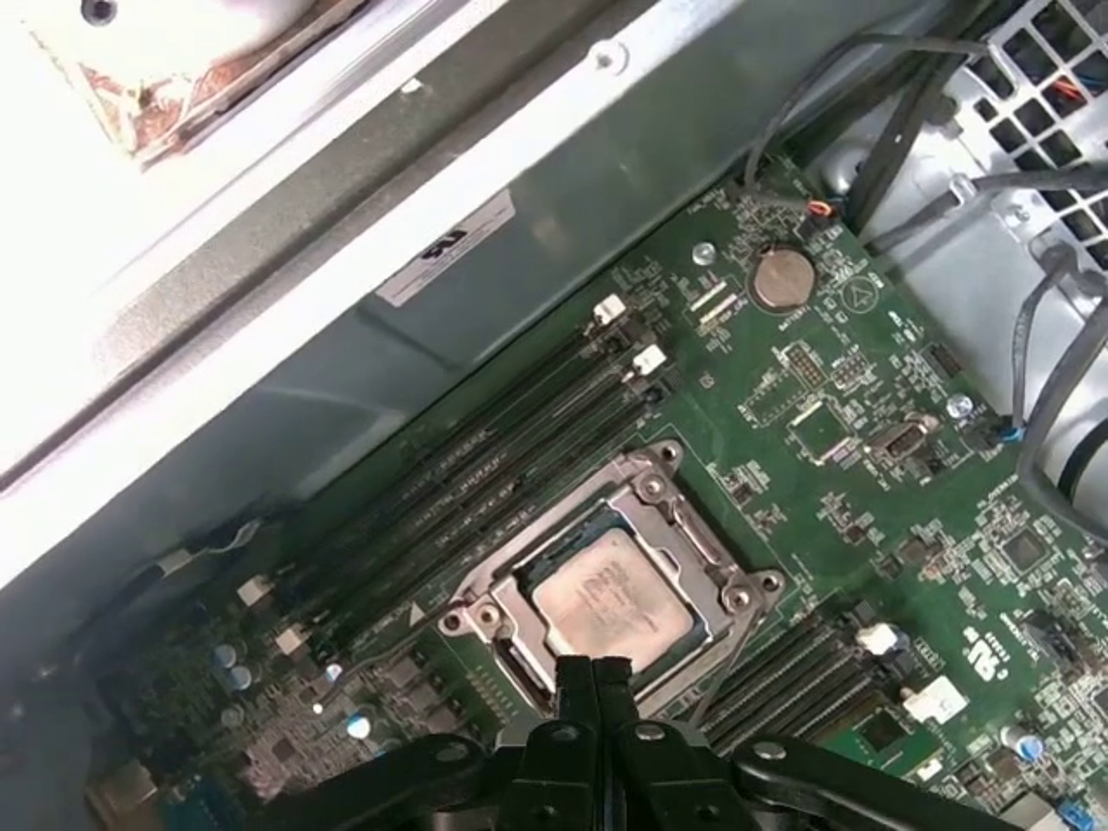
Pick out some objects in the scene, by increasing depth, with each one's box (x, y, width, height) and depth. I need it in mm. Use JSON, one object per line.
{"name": "black cable", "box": [1016, 300, 92, 245], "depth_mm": 178}
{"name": "black cable", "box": [743, 33, 246, 161], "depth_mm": 194}
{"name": "black cable", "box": [867, 164, 241, 89], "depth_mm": 214}
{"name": "silver CPU processor", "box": [440, 440, 344, 277], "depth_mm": 226}
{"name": "green motherboard", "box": [102, 187, 1006, 641], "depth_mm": 231}
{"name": "black cable", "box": [1058, 419, 50, 83], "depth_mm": 234}
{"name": "black cable", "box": [1011, 246, 68, 190], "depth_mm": 241}
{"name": "black cable", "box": [845, 0, 163, 232], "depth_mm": 242}
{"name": "black cable", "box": [786, 54, 138, 114], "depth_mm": 248}

